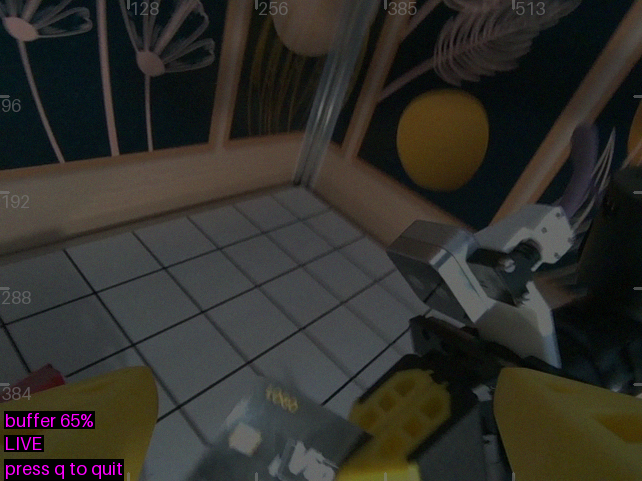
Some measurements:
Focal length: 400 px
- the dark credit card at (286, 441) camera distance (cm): 16.2
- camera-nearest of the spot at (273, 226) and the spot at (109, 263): spot at (109, 263)
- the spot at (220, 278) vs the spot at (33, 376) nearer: spot at (33, 376)
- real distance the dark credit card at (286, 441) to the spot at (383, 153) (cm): 72.0
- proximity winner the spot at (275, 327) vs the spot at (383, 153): spot at (275, 327)
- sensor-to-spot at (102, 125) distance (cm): 54.4
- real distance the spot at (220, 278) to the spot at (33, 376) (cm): 29.1
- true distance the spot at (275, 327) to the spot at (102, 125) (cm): 36.9
